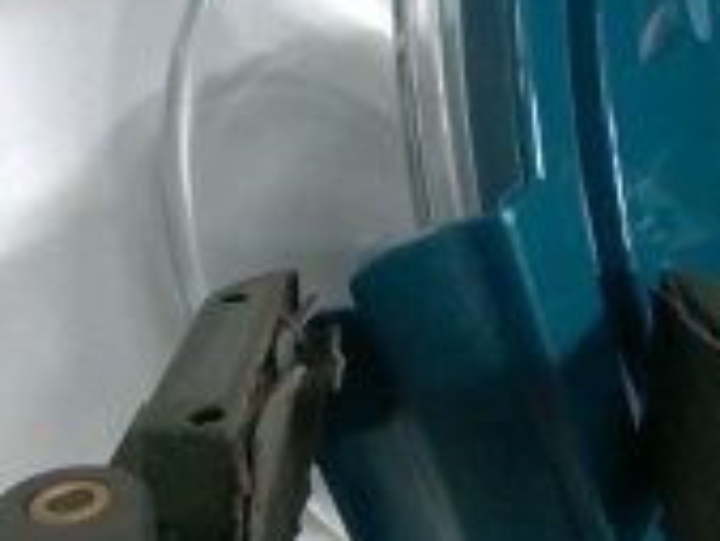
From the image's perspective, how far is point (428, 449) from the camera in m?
0.099

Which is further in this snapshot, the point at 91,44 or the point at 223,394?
the point at 91,44

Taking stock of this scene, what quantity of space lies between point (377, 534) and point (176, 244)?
0.063m

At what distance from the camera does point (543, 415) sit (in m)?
0.092

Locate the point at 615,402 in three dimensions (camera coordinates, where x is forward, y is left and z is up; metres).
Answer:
(0.100, -0.028, -0.015)

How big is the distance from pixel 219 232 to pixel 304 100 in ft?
0.130

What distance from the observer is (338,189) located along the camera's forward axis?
18.2cm

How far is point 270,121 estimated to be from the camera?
0.577 ft

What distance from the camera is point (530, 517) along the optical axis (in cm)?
9.6

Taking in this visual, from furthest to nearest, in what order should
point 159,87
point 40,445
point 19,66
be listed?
point 159,87 > point 19,66 > point 40,445

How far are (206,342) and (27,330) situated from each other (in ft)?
0.173

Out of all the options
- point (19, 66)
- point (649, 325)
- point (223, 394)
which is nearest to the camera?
point (223, 394)

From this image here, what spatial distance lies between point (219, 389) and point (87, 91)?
9.3 centimetres

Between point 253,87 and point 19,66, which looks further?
point 253,87

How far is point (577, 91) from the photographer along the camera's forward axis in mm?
103

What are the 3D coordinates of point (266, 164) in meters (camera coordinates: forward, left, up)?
(0.171, 0.017, 0.019)

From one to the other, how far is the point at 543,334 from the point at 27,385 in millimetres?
77

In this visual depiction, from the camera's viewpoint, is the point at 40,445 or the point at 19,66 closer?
the point at 40,445

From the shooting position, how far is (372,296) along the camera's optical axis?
0.096m

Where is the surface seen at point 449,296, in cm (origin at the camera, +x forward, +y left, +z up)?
(9.2, -0.9, -0.3)

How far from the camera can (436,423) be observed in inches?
3.81

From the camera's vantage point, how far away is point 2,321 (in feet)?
0.429

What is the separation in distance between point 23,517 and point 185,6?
0.136 m
